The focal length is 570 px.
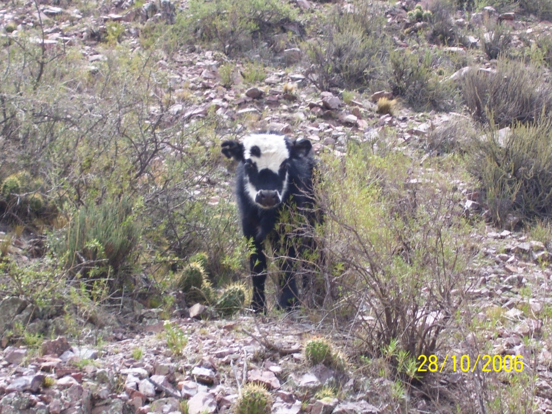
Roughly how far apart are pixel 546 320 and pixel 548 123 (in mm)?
5559

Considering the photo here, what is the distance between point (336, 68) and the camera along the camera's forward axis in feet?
43.8

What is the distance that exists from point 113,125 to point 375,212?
11.6 ft

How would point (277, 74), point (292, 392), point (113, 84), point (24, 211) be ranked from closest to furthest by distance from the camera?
point (292, 392) < point (24, 211) < point (113, 84) < point (277, 74)

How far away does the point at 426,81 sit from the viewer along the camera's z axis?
507 inches

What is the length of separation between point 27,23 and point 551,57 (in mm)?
13509

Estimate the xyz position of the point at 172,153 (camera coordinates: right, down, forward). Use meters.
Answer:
(-1.43, -0.74, 7.82)

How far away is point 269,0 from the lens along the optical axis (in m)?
15.3

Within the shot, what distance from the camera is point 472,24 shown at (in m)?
17.4

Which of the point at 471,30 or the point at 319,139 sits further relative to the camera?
the point at 471,30

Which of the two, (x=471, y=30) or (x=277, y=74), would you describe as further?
(x=471, y=30)

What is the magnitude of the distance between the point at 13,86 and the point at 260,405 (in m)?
5.48

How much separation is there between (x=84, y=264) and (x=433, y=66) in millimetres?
11614

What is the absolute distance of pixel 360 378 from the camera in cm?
409

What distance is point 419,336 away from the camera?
4164 millimetres

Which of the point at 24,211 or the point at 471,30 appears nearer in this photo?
the point at 24,211

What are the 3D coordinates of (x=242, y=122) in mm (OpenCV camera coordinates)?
(-611, -1549, 10336)

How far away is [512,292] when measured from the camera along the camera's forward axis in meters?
6.11

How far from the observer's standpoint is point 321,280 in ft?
18.3

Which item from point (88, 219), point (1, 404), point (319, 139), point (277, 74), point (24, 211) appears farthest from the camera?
point (277, 74)

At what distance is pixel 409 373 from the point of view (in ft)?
12.4

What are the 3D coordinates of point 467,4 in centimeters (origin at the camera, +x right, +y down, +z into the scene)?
(646, -683, 1905)

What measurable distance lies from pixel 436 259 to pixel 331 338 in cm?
107
